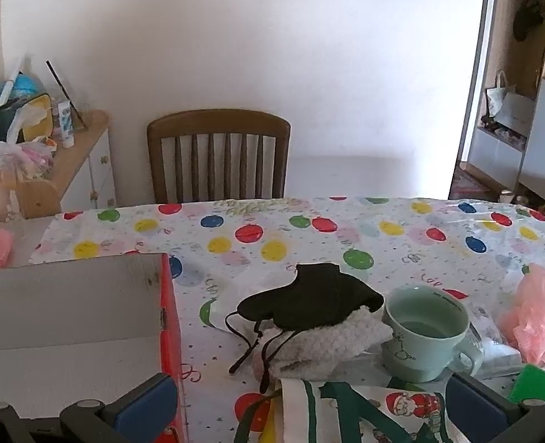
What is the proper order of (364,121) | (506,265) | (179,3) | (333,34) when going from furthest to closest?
(364,121) → (333,34) → (179,3) → (506,265)

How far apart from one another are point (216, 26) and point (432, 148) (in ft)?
2.963

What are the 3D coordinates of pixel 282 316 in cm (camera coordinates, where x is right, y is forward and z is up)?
(0.9, 39.3, -9.0)

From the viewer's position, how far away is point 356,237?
0.651 m

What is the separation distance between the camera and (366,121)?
141.5cm

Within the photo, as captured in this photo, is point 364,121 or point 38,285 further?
point 364,121

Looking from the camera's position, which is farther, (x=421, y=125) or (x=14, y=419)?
(x=421, y=125)

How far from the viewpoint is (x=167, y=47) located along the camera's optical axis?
1184 mm

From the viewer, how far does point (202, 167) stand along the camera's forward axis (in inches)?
53.35

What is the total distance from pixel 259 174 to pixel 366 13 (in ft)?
2.118

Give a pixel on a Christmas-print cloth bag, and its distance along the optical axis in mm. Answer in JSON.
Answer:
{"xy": [372, 436], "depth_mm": 306}

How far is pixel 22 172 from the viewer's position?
0.733 metres

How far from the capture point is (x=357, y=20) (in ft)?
4.079

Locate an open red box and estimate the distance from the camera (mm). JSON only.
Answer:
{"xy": [38, 335], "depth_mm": 410}

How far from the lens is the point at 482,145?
2933 millimetres

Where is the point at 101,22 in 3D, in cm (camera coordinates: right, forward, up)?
(-52.5, 110.0, 61.8)

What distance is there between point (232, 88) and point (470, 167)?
96.72 inches

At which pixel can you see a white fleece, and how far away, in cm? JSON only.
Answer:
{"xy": [339, 338], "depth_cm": 34.3}

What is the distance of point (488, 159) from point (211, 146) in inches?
94.54

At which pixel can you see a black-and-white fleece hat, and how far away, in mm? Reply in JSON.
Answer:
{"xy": [317, 313], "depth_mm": 376}

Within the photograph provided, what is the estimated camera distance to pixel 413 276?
56.1cm
